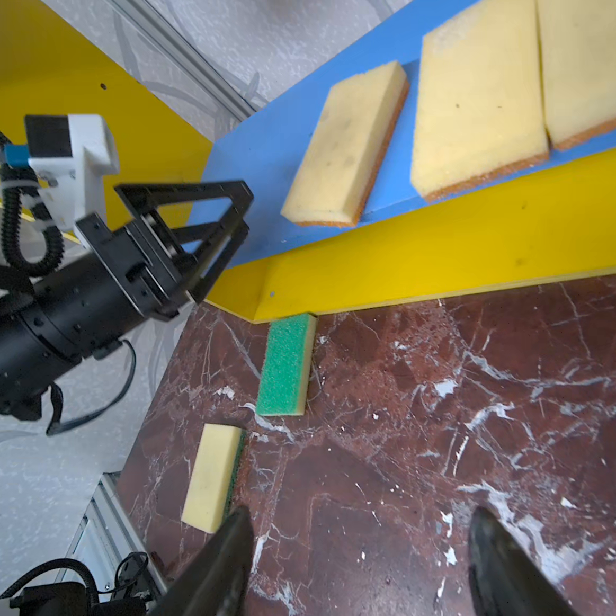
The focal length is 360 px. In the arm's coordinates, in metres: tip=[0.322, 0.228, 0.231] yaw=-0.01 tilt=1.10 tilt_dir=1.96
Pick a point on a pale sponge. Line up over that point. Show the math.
Pale sponge: at (342, 161)
Where the gripper would land: (543, 522)
Gap right in the image: about -0.044 m
Gap up in the image: about 0.211 m
Image right, in the arm's axes = (cos(yaw), sin(yaw)) = (cos(-0.01), sin(-0.01)) = (1.000, -0.010)
Image up, in the arm's axes = (-sin(yaw), cos(yaw)) = (0.010, 1.000)
Move = gap right * image right + gap up * image up = -0.044 * (1.000, -0.010) + 0.211 * (0.010, 1.000) = (-0.042, 0.211) m
New position = tip + move = (0.322, 0.228) + (-0.042, 0.211) = (0.280, 0.439) m
Distance to move = sqrt((-0.042)^2 + 0.211^2) = 0.215 m
Already lined up (within 0.02 m)? 0.215 >= 0.02, so no
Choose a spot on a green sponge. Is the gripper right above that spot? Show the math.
Green sponge: at (289, 342)
Where the gripper would land: (543, 522)
Gap right in the image: about -0.248 m
Gap up in the image: about 0.191 m
Image right, in the arm's axes = (cos(yaw), sin(yaw)) = (cos(-0.01), sin(-0.01)) = (1.000, -0.010)
Image up, in the arm's axes = (-sin(yaw), cos(yaw)) = (0.010, 1.000)
Move = gap right * image right + gap up * image up = -0.248 * (1.000, -0.010) + 0.191 * (0.010, 1.000) = (-0.246, 0.193) m
New position = tip + move = (0.322, 0.228) + (-0.246, 0.193) = (0.076, 0.421) m
Distance to move = sqrt((-0.246)^2 + 0.193^2) = 0.313 m
Lined up (within 0.02 m)? 0.313 >= 0.02, so no
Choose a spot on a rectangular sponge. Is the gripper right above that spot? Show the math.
Rectangular sponge: at (218, 455)
Where the gripper would land: (543, 522)
Gap right in the image: about -0.365 m
Gap up in the image: about 0.076 m
Image right, in the arm's axes = (cos(yaw), sin(yaw)) = (cos(-0.01), sin(-0.01)) = (1.000, -0.010)
Image up, in the arm's axes = (-sin(yaw), cos(yaw)) = (0.010, 1.000)
Move = gap right * image right + gap up * image up = -0.365 * (1.000, -0.010) + 0.076 * (0.010, 1.000) = (-0.364, 0.080) m
New position = tip + move = (0.322, 0.228) + (-0.364, 0.080) = (-0.042, 0.308) m
Distance to move = sqrt((-0.364)^2 + 0.080^2) = 0.373 m
Lined up (within 0.02 m)? 0.373 >= 0.02, so no
